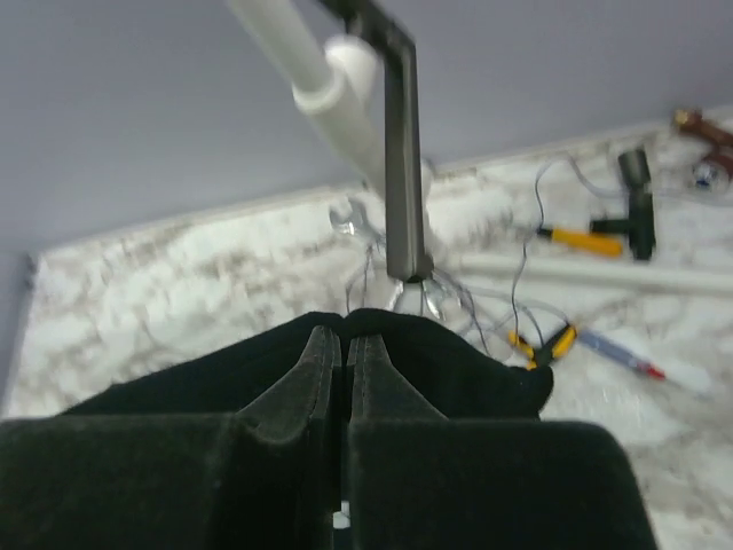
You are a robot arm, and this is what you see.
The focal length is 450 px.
Is it the case that the white pole at pixel 326,79 is closer to the camera than the spot at 267,139?
yes
Is it the case that the spot at 370,503 is closer to the camera than the spot at 708,386?
yes
Is it the case that the spot at 494,268 is closer to the camera than the spot at 119,280?
yes
Is it the case that the spot at 289,71 is closer to the camera than the spot at 166,362?
yes
